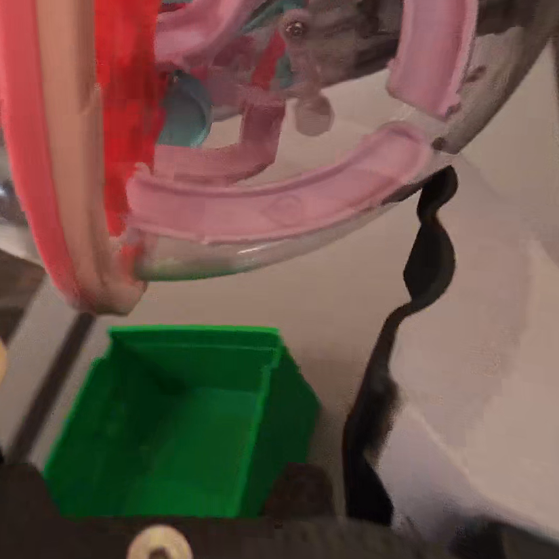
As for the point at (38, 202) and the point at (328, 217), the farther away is the point at (328, 217).
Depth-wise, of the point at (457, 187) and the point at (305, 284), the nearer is the point at (457, 187).
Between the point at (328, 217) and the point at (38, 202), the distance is 51 mm.
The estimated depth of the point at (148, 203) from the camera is 83 mm.
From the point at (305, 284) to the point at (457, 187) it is 514 mm.
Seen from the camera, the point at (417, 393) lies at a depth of 77 mm.
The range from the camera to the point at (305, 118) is 85 mm.
